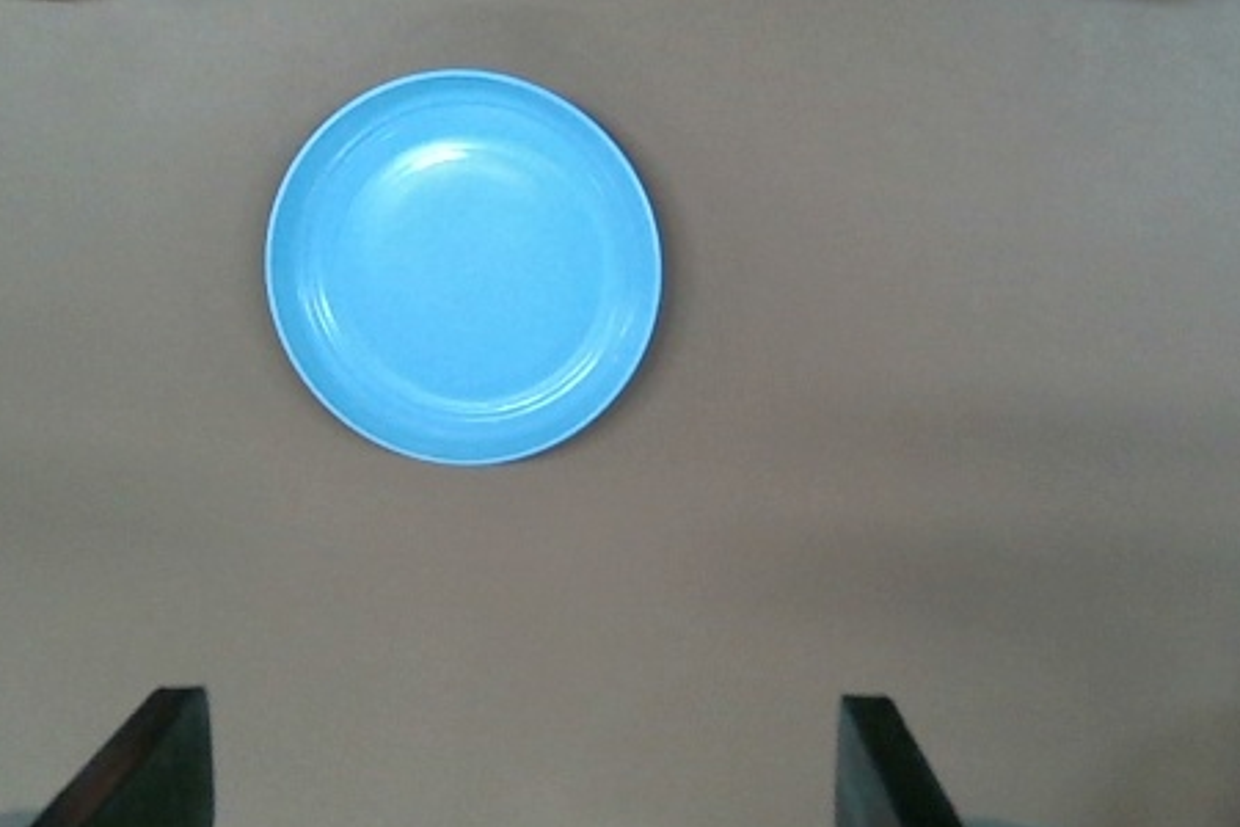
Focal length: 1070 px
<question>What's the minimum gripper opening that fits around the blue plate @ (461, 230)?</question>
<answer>Roughly 19.9 cm.</answer>
